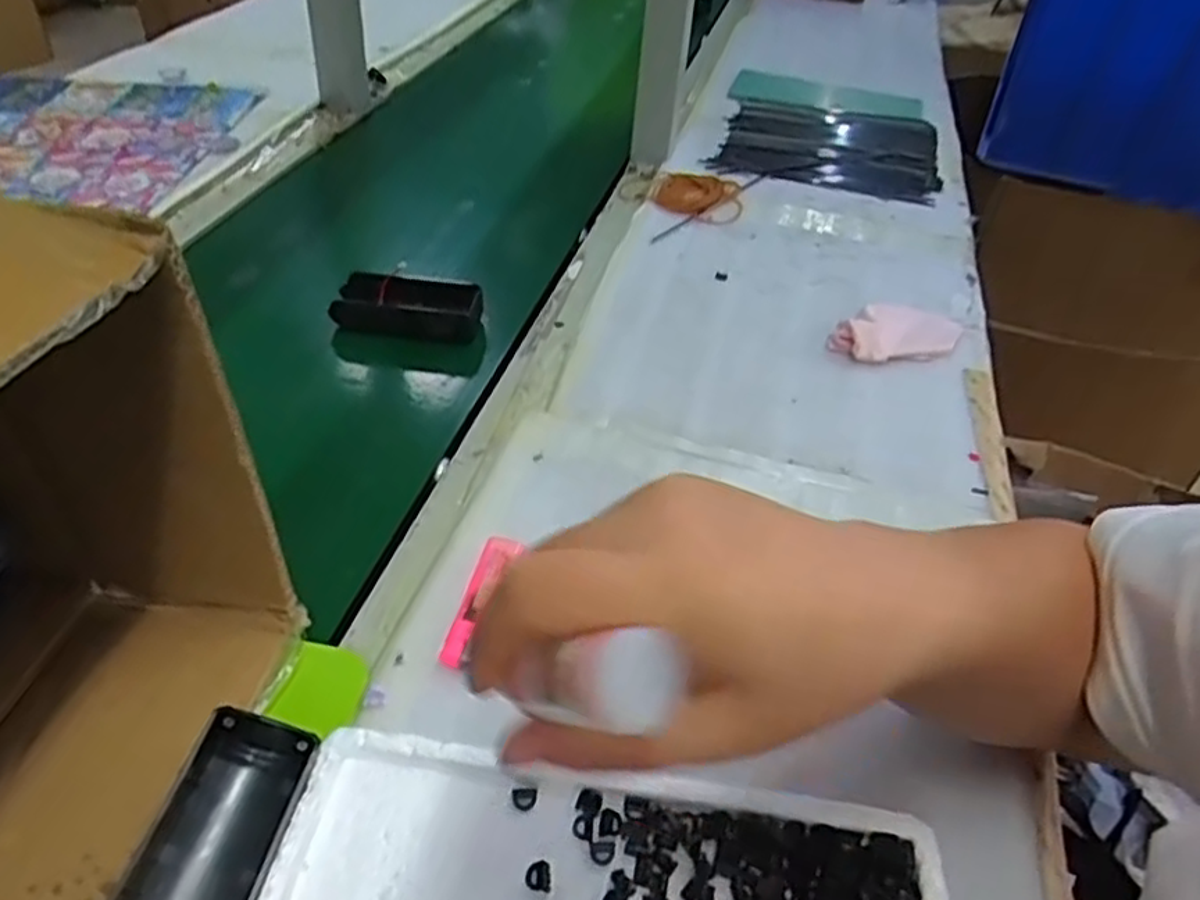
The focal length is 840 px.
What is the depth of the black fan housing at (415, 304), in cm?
63.5
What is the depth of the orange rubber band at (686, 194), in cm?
80.8
